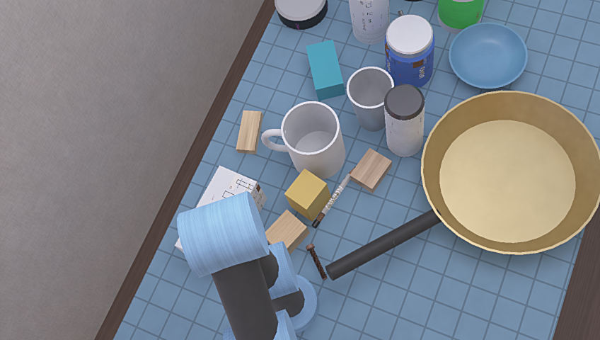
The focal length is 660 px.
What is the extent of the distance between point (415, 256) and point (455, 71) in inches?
11.21

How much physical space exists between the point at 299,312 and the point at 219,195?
0.640 ft

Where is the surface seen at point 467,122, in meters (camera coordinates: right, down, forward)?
(0.245, -0.069, 0.963)

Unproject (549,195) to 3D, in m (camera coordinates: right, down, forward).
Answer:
(0.347, 0.035, 0.915)

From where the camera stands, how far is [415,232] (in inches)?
34.68

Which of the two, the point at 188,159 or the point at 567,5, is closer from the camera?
the point at 567,5

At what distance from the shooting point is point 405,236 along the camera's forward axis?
2.874ft

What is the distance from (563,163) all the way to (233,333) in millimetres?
549

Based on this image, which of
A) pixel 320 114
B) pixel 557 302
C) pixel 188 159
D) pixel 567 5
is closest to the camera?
pixel 557 302

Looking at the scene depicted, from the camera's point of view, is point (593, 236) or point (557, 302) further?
point (593, 236)

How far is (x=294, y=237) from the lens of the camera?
3.023 ft

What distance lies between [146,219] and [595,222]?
1.077 metres

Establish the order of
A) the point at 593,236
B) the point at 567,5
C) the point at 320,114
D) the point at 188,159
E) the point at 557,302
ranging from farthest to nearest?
the point at 188,159 > the point at 593,236 > the point at 567,5 > the point at 320,114 > the point at 557,302

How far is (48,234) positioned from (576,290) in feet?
3.731

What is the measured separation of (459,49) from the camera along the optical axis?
39.85 inches

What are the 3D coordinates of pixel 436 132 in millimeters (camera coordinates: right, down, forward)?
(195, -54, 938)

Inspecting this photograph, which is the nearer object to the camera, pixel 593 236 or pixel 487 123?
pixel 487 123

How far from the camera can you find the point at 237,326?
0.612m

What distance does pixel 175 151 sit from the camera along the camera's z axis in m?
1.685

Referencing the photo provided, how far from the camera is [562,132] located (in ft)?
3.052

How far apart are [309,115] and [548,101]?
13.27 inches

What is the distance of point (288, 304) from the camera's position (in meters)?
0.811

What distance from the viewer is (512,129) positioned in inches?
37.74
